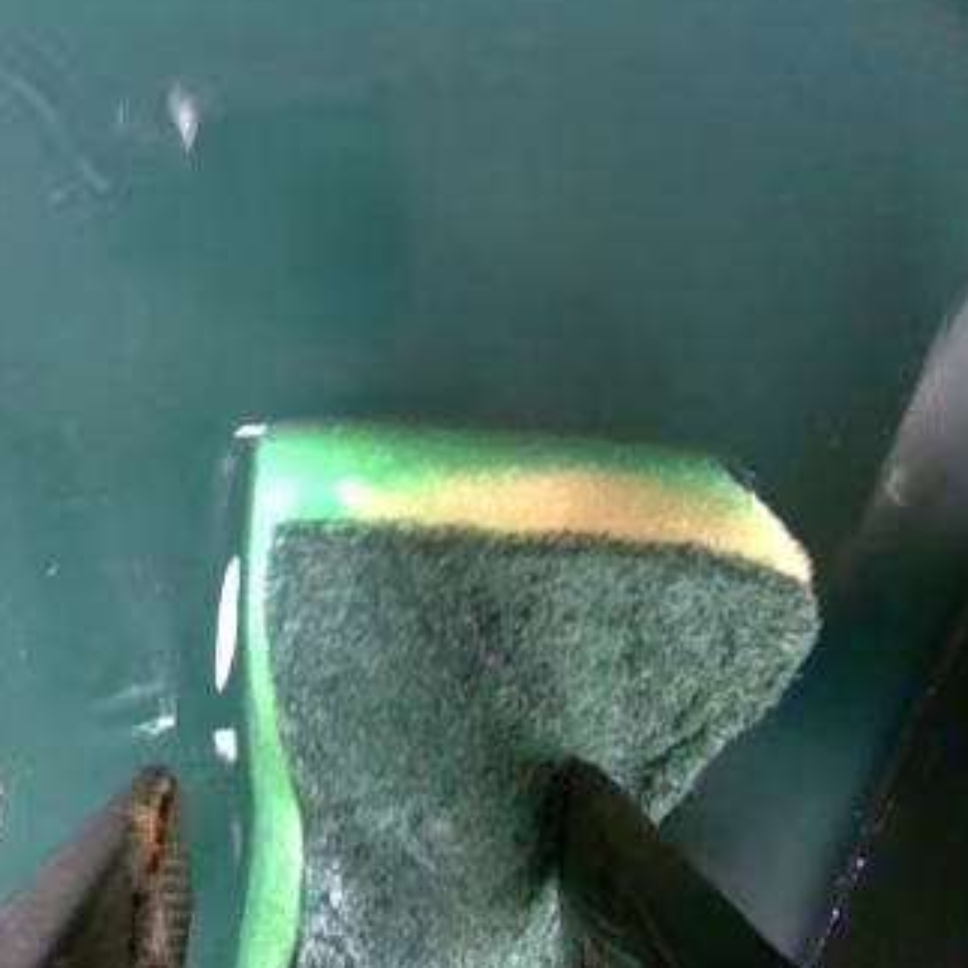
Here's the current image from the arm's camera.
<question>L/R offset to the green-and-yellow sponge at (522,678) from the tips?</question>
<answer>14 mm right, approximately.</answer>
